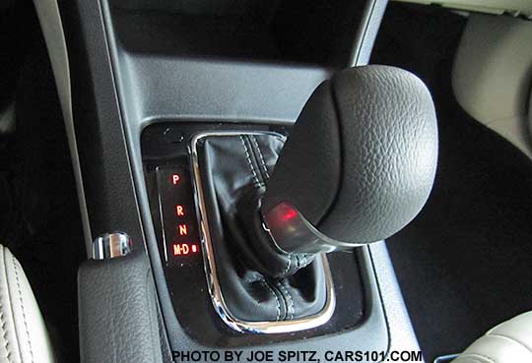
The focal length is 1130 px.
[request] Which is farther from the spot the photo was taken from, the black leather shift boot seen at (x=248, y=237) or the leather shift knob seen at (x=354, y=162)?
[reply] the black leather shift boot
[request] Length of the leather shift knob seen at (x=354, y=162)? In cm, please. No need to be exact.
[reply] 11 centimeters
[request] Do you know how wide the leather shift knob seen at (x=354, y=162) is? In cm, please. No need to be exact.
[reply] 8 centimeters
